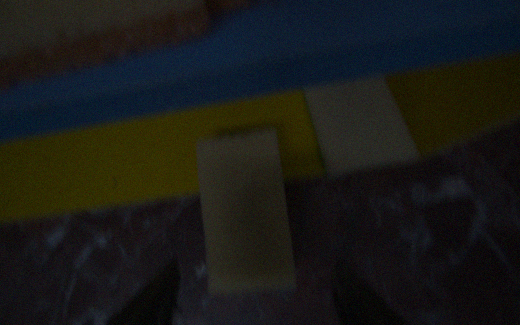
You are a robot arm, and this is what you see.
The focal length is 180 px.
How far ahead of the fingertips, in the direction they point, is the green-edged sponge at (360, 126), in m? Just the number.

0.088

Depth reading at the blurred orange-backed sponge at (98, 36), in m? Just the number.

0.039

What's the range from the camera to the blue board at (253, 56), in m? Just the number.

0.044

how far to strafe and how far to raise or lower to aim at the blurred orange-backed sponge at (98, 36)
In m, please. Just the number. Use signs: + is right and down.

(-0.032, -0.093)

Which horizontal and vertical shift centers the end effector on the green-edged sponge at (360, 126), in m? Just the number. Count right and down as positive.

(0.093, -0.044)

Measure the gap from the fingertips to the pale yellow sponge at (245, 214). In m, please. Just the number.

0.049

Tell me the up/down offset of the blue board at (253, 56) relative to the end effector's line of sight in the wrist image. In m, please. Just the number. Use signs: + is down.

-0.089

